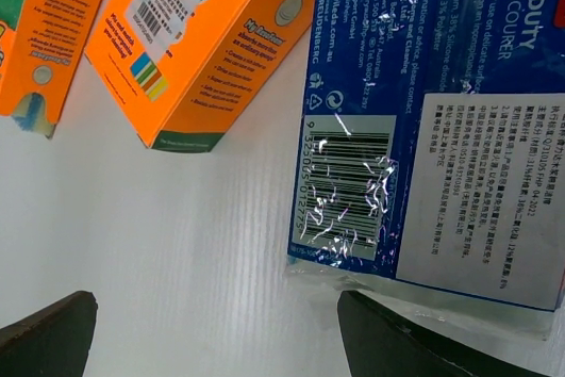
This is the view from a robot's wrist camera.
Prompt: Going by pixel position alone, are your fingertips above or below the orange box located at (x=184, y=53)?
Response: below

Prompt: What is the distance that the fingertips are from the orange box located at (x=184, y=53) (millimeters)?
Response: 104

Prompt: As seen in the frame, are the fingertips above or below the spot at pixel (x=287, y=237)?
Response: below

